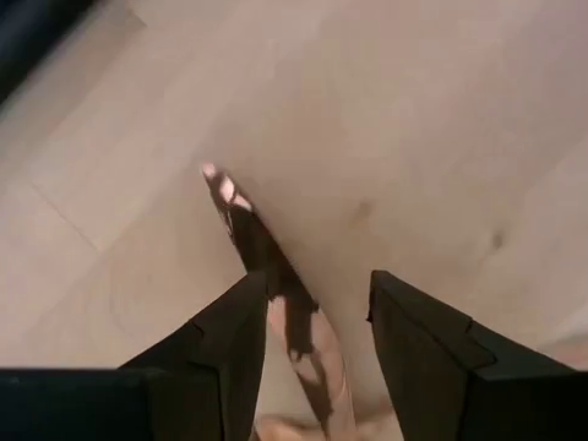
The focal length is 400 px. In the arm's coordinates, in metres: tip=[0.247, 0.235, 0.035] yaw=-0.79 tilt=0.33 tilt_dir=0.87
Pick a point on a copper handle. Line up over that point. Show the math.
Copper handle: at (294, 321)
Spot straight below the gripper: (315, 272)
Offset right in the image ≈ -0.008 m
Offset up in the image ≈ -0.018 m
Image right, in the arm's axes = (cos(yaw), sin(yaw)) = (cos(-0.79), sin(-0.79)) = (0.704, -0.710)
Image up, in the arm's axes = (-sin(yaw), cos(yaw)) = (0.710, 0.704)
Move = offset right × image right + offset up × image up = -0.008 × (0.704, -0.710) + (-0.018) × (0.710, 0.704) = (-0.018, -0.007) m
New position = tip + move = (0.247, 0.235) + (-0.018, -0.007) = (0.229, 0.228) m
Length of the move = √((-0.018)² + (-0.007)²) = 0.019 m
Lined up to begin with (within 0.02 m)? 0.019 < 0.02, so yes
